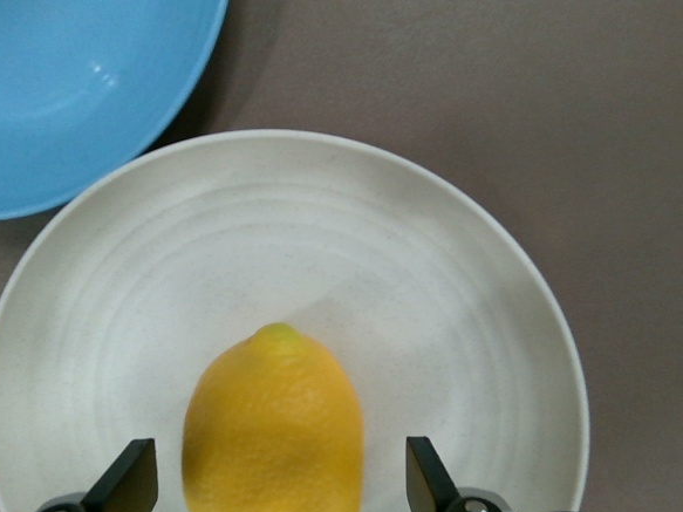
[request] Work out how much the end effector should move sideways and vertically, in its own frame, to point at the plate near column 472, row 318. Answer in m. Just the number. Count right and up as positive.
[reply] (0.070, 0.046)
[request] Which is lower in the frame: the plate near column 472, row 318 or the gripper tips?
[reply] the gripper tips
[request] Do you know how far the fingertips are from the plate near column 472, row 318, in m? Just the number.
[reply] 0.084
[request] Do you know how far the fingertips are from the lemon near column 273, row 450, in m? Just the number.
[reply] 0.028
